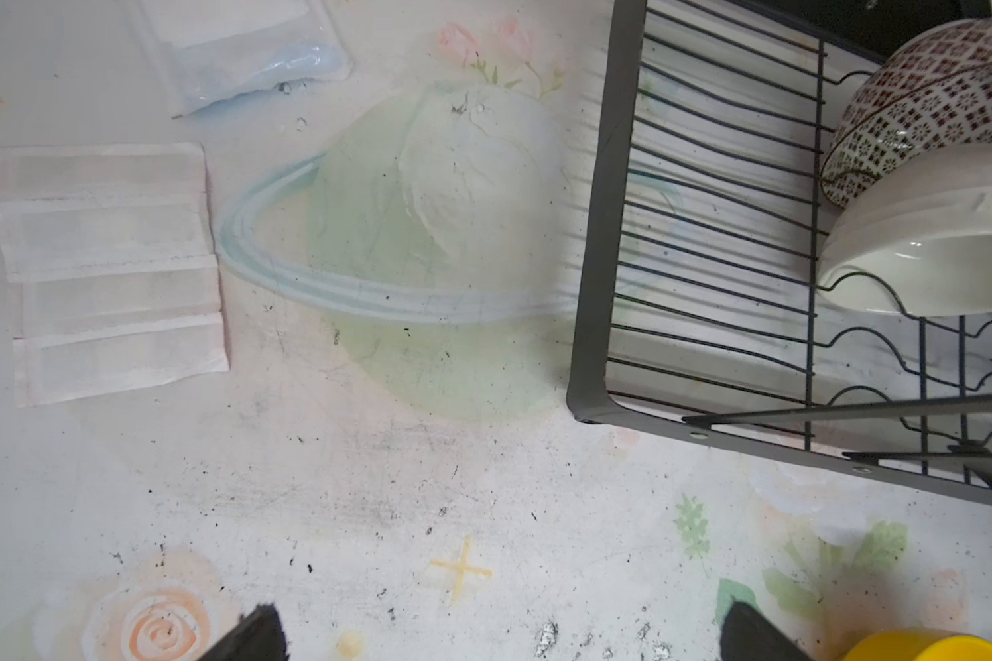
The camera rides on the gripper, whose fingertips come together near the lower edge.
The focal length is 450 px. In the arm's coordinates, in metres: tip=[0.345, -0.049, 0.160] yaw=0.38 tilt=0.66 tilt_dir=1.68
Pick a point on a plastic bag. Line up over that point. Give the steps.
Plastic bag: at (250, 57)
Spot straight below the gripper: (443, 531)
Gap right in the image ≈ -0.109 m
Gap up in the image ≈ 0.236 m
Image right, in the arm's axes = (cos(yaw), sin(yaw)) = (cos(0.38), sin(0.38)) = (0.929, 0.371)
Image up, in the arm's axes = (-sin(yaw), cos(yaw)) = (-0.371, 0.929)
Move = gap right · image right + gap up · image up = -0.109 · (0.929, 0.371) + 0.236 · (-0.371, 0.929) = (-0.189, 0.179) m
Target = tip + move = (0.345, -0.049) + (-0.189, 0.179) = (0.156, 0.130) m
Length of the move = √((-0.189)² + 0.179²) = 0.260 m
Already lined up (within 0.02 m)? 0.260 ≥ 0.02, so no
